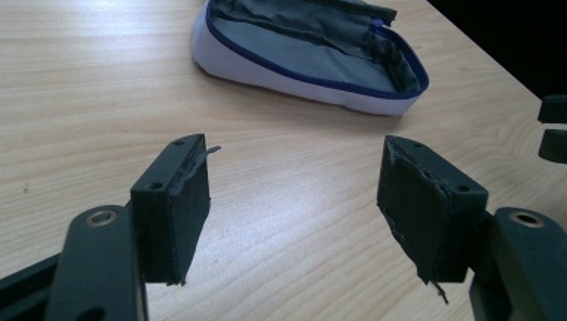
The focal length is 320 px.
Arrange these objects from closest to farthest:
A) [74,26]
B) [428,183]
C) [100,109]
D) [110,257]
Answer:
[110,257] → [428,183] → [100,109] → [74,26]

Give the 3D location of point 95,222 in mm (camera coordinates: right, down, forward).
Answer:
(-42, 14, 71)

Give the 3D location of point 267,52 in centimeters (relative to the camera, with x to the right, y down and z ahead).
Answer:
(-1.5, -10.2, 30.6)

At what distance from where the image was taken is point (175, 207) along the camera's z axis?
76 millimetres

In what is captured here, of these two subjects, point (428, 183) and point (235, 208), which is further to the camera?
point (235, 208)

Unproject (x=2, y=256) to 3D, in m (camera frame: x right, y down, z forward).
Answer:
(-0.135, 0.046, 0.149)

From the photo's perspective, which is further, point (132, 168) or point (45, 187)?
point (132, 168)

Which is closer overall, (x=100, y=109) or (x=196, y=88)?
(x=100, y=109)

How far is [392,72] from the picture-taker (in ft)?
1.158

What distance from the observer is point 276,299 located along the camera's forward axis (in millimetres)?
183

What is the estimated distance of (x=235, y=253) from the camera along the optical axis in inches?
7.48

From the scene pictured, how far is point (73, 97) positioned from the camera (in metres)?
0.214

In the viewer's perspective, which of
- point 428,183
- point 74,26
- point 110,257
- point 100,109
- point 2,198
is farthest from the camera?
point 74,26

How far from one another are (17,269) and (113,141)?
87 mm

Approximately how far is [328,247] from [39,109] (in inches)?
8.17

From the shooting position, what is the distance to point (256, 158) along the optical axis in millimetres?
238

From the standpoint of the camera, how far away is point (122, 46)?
25.8 cm

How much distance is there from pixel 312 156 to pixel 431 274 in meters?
0.181

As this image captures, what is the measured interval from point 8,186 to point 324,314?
0.189 meters

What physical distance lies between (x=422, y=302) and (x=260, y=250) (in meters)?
0.115

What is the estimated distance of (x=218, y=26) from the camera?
30.2cm

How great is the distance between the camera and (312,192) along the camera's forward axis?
9.34 inches

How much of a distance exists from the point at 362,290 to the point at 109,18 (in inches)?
11.57
